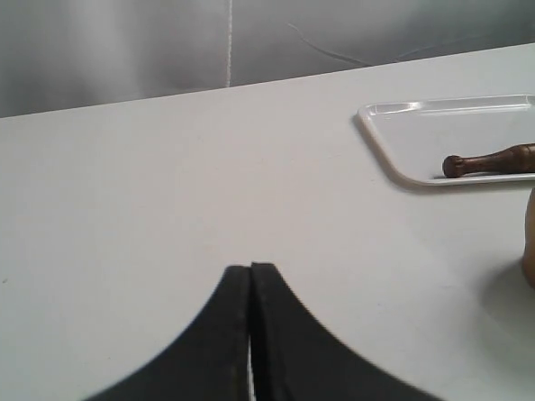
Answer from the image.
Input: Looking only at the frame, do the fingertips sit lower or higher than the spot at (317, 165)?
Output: lower
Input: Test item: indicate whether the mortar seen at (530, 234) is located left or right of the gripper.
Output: right
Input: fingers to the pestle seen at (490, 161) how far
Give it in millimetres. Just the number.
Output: 373
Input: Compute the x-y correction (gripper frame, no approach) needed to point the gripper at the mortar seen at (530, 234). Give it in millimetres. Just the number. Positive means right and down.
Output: [197, 63]
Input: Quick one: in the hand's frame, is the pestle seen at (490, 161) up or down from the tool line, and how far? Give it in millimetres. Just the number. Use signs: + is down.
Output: 43
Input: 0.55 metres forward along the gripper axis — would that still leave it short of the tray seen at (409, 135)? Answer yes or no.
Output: no
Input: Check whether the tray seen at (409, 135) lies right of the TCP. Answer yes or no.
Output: yes
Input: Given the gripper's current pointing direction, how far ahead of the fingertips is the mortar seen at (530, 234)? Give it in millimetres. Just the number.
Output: 182
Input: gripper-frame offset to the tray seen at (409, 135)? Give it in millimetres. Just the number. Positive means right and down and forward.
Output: [176, 36, 375]
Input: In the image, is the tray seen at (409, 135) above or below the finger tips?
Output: above
